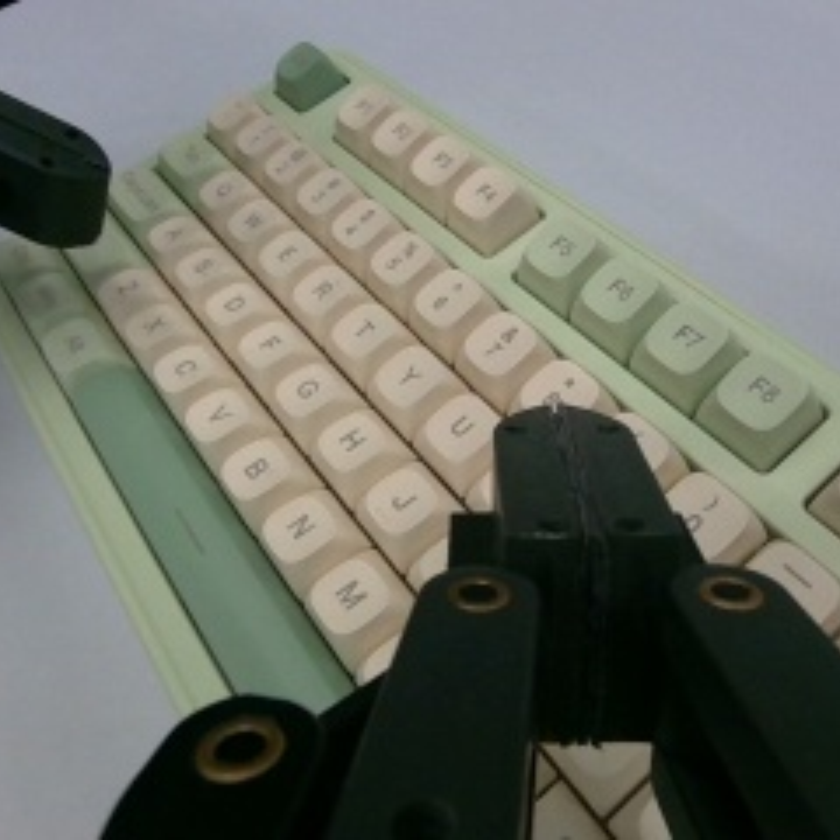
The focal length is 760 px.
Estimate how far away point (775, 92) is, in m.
0.258
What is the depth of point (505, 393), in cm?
16.2
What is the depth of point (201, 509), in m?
0.160
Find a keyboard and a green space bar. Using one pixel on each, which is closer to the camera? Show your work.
Keyboard: pixel (344, 288), depth ~ 18.7 cm
Green space bar: pixel (274, 659), depth ~ 13.9 cm
Comparison: 13.9 < 18.7
Answer: green space bar
